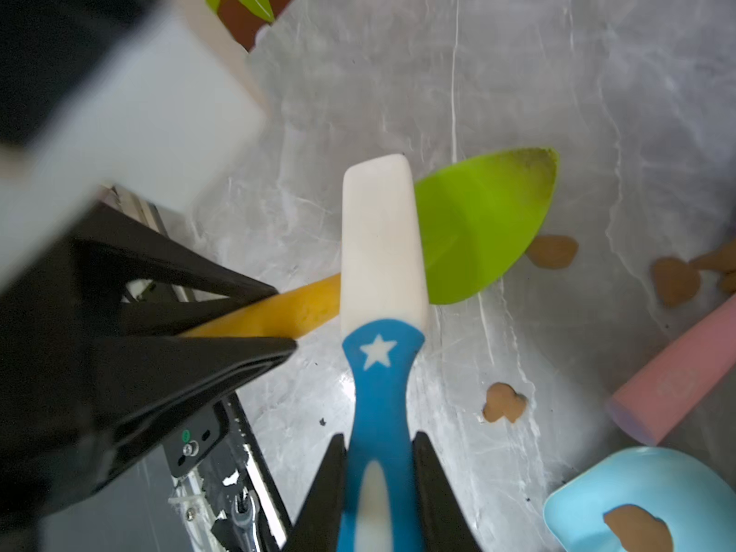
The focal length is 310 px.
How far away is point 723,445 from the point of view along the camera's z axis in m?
0.164

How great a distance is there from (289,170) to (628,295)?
0.313m

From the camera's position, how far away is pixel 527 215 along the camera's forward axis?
0.491 ft

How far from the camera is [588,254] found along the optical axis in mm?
208

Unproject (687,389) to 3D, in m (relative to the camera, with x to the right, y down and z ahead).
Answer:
(0.159, 0.053, 0.151)

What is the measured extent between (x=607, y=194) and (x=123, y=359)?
0.273 meters

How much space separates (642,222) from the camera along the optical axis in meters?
0.199

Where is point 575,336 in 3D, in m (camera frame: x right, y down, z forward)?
(0.137, 0.037, 0.201)

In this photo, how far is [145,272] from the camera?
4.15 inches

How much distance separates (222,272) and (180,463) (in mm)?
269

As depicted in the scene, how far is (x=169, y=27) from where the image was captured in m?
0.040

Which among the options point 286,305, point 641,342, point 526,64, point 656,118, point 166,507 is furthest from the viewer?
point 166,507

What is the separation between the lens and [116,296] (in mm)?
107

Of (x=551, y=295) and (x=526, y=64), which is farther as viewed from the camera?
(x=526, y=64)

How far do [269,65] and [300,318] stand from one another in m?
0.377

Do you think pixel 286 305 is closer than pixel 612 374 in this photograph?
Yes

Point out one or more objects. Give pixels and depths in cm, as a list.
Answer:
- trowel (485, 224): 15.7 cm

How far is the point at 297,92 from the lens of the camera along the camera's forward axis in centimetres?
36.1
